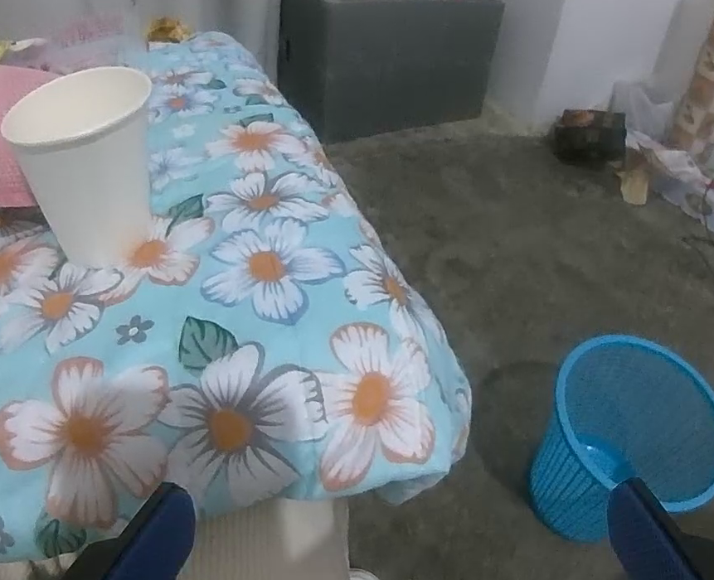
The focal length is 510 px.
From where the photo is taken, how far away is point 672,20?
4.512 ft

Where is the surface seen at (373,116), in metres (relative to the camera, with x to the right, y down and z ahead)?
(0.038, -0.467, 1.310)

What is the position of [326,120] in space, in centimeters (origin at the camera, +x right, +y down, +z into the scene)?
(-8.3, -43.5, 125.2)

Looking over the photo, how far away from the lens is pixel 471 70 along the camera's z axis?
1348 millimetres

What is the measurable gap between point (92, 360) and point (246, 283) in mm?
75

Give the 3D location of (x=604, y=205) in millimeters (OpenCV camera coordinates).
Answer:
(636, -234, 1206)

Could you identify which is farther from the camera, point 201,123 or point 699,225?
point 699,225

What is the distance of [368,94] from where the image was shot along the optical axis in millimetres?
1252

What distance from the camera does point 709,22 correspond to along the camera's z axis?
4.122ft

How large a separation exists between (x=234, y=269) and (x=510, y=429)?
2.044 ft

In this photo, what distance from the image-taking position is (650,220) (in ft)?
3.89

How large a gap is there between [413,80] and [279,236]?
46.66 inches

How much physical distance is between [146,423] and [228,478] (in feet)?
0.12

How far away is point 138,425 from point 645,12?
1.83 m

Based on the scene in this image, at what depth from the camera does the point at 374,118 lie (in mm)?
1314

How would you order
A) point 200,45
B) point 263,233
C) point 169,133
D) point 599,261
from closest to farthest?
point 263,233 → point 169,133 → point 200,45 → point 599,261

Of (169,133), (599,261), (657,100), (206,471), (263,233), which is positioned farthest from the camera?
(657,100)

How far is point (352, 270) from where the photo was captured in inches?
9.41

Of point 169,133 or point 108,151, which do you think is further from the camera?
point 169,133

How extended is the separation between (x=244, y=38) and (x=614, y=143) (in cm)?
103.9

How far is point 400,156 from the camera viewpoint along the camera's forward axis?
1270 mm

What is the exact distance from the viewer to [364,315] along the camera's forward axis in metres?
0.22

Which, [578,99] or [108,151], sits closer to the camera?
[108,151]
